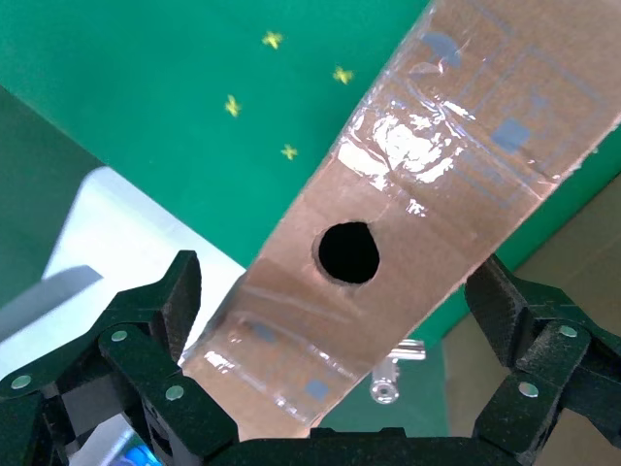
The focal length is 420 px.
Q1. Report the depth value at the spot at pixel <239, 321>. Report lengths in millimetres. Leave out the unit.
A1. 134

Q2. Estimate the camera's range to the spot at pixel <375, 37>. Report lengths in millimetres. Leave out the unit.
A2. 335

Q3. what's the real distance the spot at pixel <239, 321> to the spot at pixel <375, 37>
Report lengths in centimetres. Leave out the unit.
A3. 28.2

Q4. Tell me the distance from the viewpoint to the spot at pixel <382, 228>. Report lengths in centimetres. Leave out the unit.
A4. 11.7

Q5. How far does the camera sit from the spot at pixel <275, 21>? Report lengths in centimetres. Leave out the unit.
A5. 34.5

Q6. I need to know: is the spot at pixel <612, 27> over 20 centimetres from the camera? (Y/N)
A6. N

